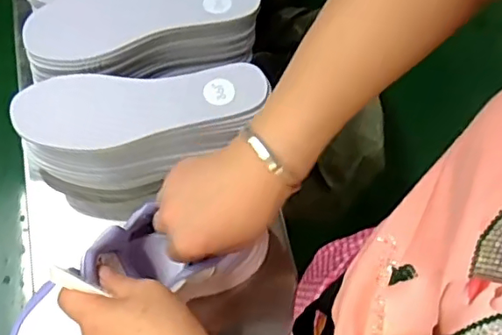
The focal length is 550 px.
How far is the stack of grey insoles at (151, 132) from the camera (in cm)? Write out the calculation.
Opposite edges: (9, 112), (268, 94)
Actual span ≈ 23.9 cm
Span in pixels = √((268 − 9)² + (112 − 94)²) = 260 px
Distance = focal length × actual span / span in pixels = 550 × 23.9 / 260 = 50.6 cm
